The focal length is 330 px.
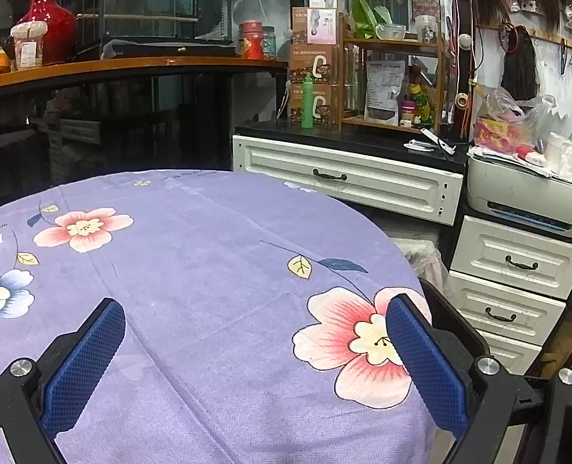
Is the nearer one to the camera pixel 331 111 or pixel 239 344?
pixel 239 344

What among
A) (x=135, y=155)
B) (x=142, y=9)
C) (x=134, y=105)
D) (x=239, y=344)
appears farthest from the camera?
(x=134, y=105)

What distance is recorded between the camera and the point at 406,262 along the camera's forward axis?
1.326 ft

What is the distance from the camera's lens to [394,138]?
38.89 inches

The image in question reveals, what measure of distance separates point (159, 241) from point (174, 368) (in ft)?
0.748

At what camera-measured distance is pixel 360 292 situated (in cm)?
34.7

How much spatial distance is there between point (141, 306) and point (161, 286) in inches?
1.58

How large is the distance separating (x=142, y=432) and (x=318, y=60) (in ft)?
4.052

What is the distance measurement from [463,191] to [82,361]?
0.922 meters

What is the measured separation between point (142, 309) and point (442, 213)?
31.59 inches

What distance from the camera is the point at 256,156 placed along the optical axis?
1.102 metres

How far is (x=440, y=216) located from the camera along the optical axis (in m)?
0.844

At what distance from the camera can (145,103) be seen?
193.9cm

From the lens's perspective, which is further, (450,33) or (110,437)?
(450,33)

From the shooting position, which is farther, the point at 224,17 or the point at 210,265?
the point at 224,17

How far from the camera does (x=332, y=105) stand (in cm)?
115.6

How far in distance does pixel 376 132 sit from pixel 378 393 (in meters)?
0.982

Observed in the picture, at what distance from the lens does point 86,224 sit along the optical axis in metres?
0.458

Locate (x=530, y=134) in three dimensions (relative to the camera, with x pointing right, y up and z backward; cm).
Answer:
(73.1, 26.4, -72.8)

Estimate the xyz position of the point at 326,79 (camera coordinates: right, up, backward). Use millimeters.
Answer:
(163, 566, -1124)

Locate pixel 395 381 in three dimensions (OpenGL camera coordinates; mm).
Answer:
(91, -123, -237)

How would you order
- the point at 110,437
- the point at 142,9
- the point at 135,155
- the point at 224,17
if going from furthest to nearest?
the point at 135,155, the point at 224,17, the point at 142,9, the point at 110,437

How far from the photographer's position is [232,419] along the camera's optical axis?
20.3 centimetres
